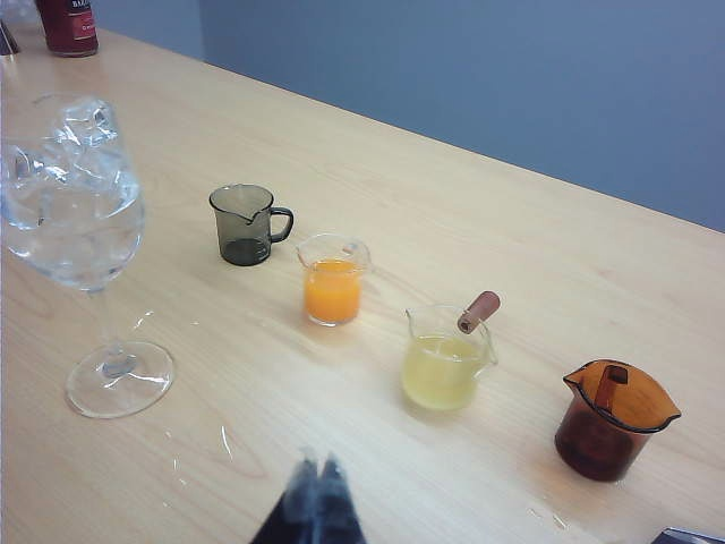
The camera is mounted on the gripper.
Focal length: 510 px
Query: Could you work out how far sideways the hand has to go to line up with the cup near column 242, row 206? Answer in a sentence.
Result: Lining my fingers up with the cup near column 242, row 206 takes a sideways move of 12.4 cm left.
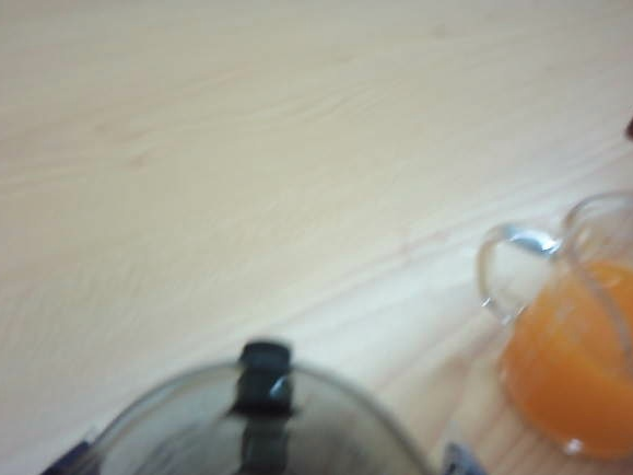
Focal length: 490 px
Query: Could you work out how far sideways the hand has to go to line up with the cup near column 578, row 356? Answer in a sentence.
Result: Lining my fingers up with the cup near column 578, row 356 takes a sideways move of 7.8 cm right.
